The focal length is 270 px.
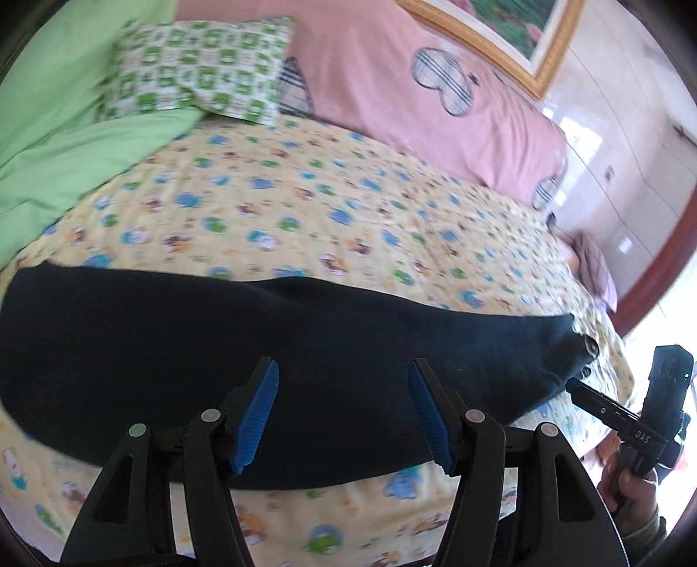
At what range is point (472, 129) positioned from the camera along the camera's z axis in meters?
0.59

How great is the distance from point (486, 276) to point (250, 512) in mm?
437

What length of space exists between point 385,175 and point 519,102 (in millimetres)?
650

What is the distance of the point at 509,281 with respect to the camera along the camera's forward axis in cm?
42.1

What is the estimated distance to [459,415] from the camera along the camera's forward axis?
0.249ft

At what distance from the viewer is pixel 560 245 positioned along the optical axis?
1.13 meters

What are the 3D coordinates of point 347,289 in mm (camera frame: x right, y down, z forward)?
(3, -3, 260)

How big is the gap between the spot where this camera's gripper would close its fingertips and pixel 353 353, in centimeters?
8.5

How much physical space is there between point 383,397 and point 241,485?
4.98 inches

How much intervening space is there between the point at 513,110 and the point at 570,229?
43.13 inches

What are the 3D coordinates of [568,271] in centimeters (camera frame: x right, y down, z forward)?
(73.0, -6.9, 65.0)

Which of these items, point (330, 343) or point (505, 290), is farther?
point (505, 290)

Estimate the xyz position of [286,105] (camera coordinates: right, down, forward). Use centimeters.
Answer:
(-12.6, -41.2, 48.0)

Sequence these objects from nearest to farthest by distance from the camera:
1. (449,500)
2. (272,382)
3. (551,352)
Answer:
(272,382) → (449,500) → (551,352)

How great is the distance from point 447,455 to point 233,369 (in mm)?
153

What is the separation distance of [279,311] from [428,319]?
151 millimetres

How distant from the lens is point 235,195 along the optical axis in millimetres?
325

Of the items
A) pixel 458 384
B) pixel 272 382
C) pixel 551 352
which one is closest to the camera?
pixel 272 382

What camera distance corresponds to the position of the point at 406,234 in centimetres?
39.9

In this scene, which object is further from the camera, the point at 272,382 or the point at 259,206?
the point at 259,206

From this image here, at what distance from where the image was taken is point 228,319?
191mm

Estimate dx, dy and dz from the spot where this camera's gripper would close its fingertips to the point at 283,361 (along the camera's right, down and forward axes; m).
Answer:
(-0.044, 0.016, 0.060)

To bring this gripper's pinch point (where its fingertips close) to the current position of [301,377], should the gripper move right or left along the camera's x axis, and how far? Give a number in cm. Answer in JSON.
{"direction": "left", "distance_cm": 3.0}

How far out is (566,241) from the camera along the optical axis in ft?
4.18

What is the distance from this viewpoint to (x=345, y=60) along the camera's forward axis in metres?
0.42

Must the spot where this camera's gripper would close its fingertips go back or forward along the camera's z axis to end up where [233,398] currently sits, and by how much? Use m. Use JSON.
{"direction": "back", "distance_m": 0.047}

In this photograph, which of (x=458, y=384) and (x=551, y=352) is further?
(x=551, y=352)
